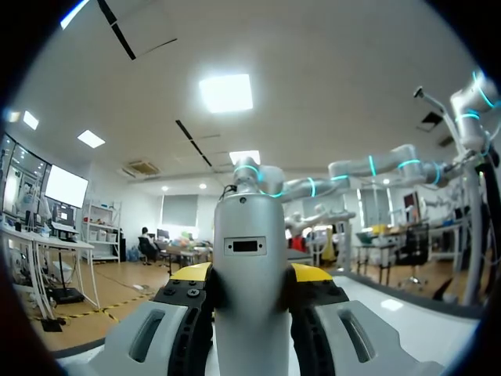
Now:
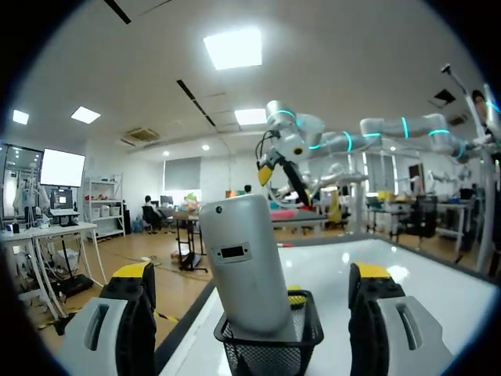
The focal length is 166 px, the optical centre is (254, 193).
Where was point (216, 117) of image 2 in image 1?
[212, 157]
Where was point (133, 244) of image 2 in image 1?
[127, 272]
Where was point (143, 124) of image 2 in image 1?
[144, 157]
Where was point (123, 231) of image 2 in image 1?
[118, 258]
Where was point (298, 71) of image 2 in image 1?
[287, 114]
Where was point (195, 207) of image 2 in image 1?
[187, 244]
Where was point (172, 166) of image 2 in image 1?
[170, 201]
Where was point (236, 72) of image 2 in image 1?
[229, 116]
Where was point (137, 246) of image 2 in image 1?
[130, 274]
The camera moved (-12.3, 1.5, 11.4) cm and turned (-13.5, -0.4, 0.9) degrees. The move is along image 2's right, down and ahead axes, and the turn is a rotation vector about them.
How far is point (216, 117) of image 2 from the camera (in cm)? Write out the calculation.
In image 1: (212, 157)
Lens distortion: too large to triangulate
Depth ≈ 309.5 cm
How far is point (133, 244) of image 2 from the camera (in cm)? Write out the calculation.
In image 1: (127, 272)
Lens distortion: too large to triangulate
Depth ≈ 276.4 cm
